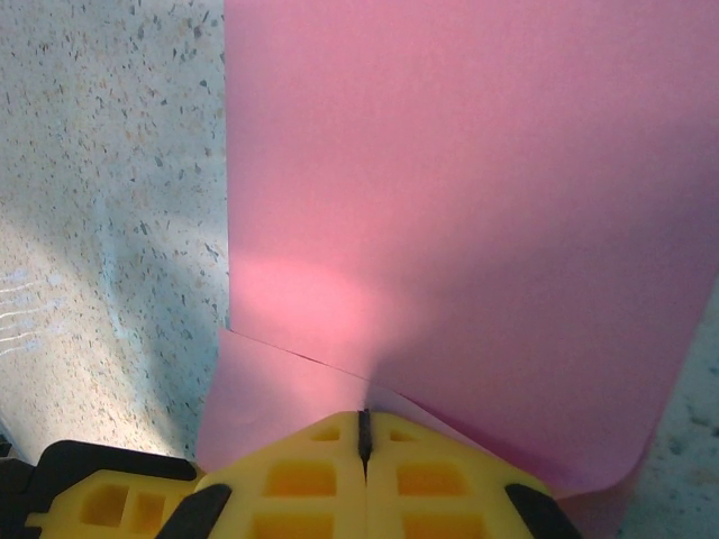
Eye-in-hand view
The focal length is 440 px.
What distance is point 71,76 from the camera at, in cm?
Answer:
about 15.9 cm
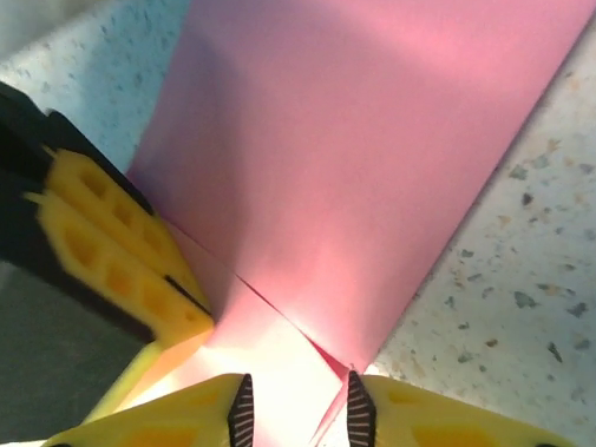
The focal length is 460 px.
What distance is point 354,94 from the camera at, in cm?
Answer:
about 11.1 cm
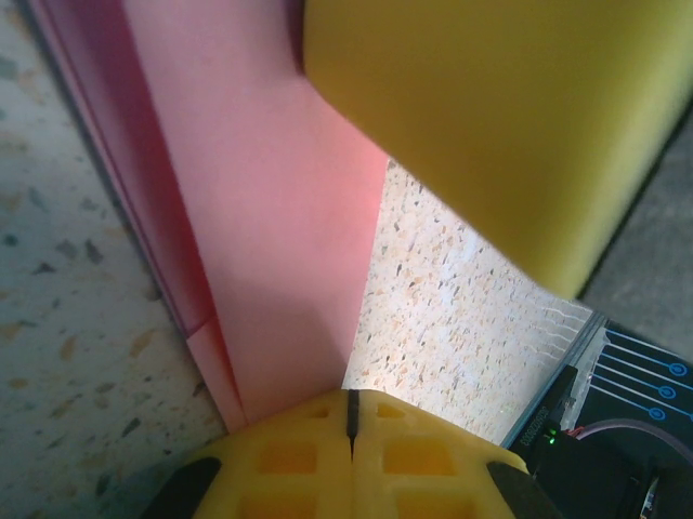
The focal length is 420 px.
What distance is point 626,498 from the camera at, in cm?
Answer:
about 27.1 cm
